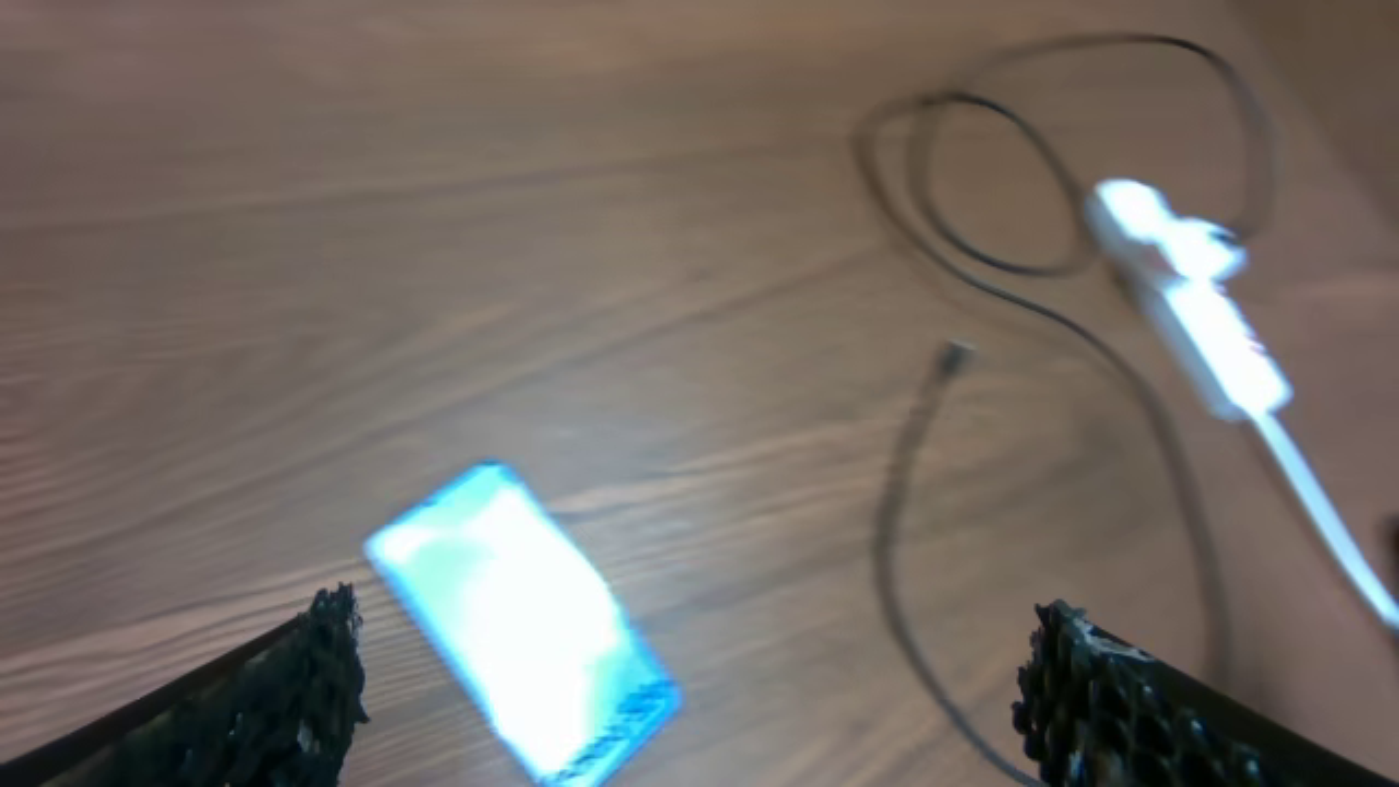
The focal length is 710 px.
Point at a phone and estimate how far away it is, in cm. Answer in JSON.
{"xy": [497, 586], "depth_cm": 34.8}
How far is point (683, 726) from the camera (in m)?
0.354
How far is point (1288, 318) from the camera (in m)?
0.630
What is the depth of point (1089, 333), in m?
0.547
